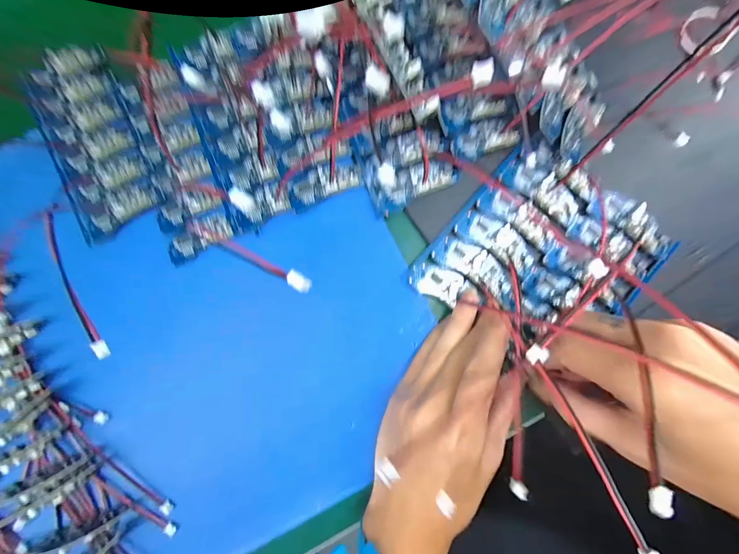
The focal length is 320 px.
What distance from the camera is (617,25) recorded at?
0.192m

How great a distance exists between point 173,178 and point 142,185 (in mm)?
22

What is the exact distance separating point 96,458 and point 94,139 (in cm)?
23.9

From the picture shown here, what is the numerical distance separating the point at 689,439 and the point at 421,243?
17.7 centimetres

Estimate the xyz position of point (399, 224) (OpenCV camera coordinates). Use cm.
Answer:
(2.4, -4.0, 24.5)

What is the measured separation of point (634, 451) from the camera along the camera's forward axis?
0.527ft

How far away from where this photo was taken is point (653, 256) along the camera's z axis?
0.791 feet

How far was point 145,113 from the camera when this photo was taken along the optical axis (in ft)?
0.809

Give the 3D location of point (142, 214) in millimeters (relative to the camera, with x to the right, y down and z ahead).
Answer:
(-168, -47, 236)

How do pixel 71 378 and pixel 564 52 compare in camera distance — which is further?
pixel 71 378

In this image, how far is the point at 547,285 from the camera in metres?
0.235

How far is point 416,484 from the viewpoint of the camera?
0.603 feet

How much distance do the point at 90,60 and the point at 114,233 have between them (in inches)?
5.61

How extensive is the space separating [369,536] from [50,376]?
24.9 cm

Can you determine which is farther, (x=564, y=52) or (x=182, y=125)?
(x=182, y=125)

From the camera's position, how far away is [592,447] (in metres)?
0.134

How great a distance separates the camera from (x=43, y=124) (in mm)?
253

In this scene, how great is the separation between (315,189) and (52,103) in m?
0.221

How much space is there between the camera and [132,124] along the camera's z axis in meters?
0.248

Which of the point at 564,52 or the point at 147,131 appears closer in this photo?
the point at 564,52

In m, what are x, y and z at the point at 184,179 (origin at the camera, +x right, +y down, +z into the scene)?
(-0.140, -0.074, 0.243)
